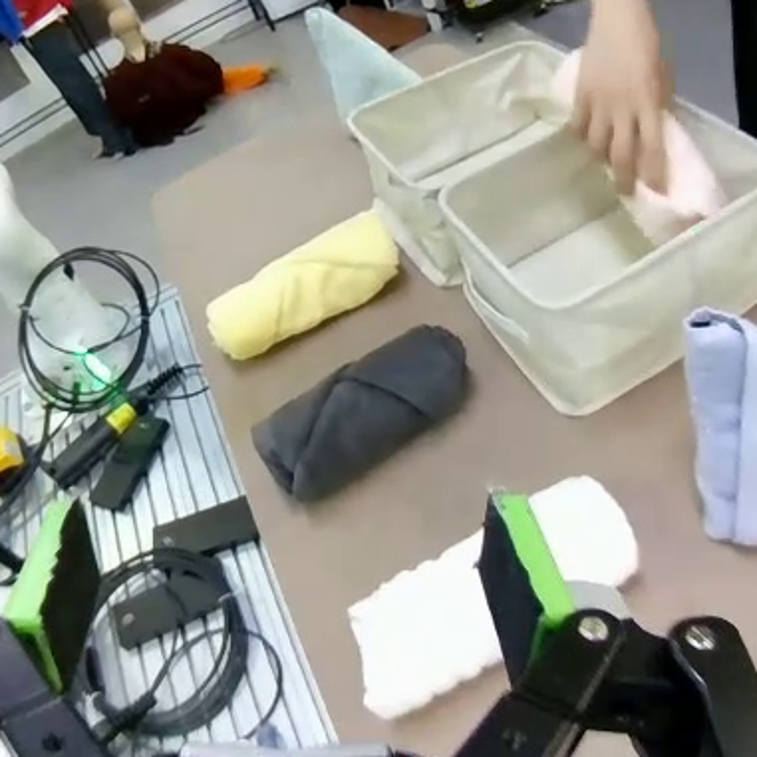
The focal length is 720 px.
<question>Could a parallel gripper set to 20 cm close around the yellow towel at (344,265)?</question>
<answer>Yes.</answer>
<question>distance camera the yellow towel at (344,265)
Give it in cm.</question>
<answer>77.5</answer>
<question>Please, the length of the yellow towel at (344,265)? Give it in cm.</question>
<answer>22.0</answer>
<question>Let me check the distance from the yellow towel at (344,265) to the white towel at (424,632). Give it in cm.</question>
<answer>41.9</answer>
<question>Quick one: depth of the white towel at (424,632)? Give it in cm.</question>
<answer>45.3</answer>
